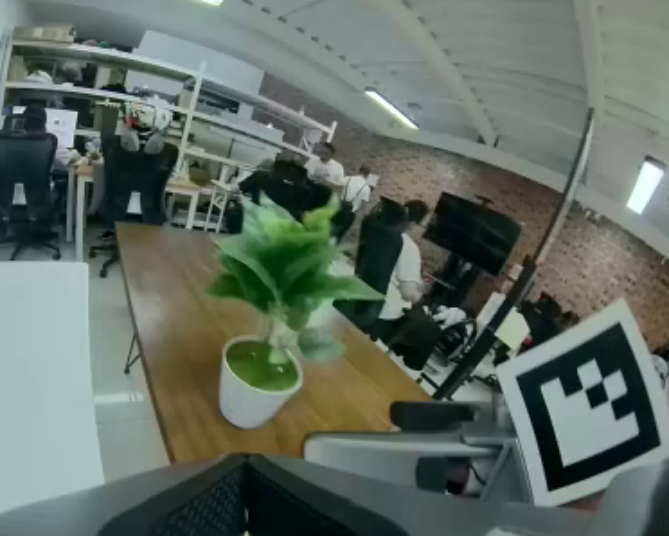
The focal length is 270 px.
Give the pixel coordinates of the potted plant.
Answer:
(281, 310)

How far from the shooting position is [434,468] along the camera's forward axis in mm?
122

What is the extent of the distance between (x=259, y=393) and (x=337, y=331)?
439 millimetres

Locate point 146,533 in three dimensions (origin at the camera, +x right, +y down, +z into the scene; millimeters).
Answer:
(-37, 57, 31)

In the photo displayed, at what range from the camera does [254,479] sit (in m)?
0.078

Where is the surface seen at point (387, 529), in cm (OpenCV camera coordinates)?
(1.7, 5.9, 4.8)

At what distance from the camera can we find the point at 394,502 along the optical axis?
0.060 m

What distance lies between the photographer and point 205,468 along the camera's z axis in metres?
0.068

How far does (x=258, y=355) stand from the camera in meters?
0.334

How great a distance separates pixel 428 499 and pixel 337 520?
0.027 meters

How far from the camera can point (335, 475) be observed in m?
0.076

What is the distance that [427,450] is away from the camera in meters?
0.125

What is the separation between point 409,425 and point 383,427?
276 millimetres

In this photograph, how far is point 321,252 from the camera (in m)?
0.257
